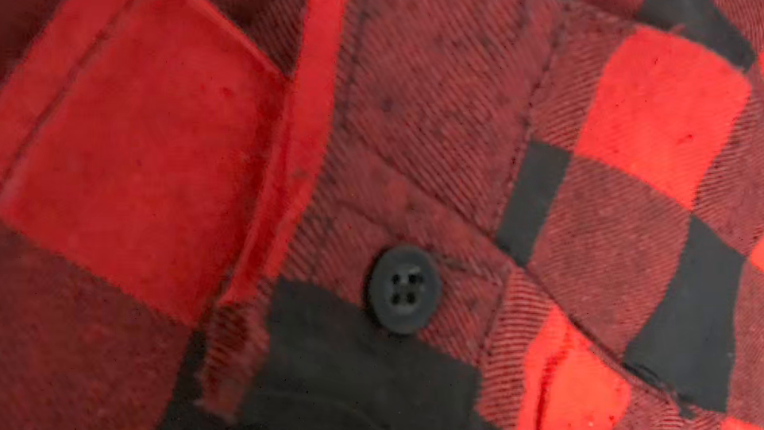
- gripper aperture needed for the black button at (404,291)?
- 1.3 cm
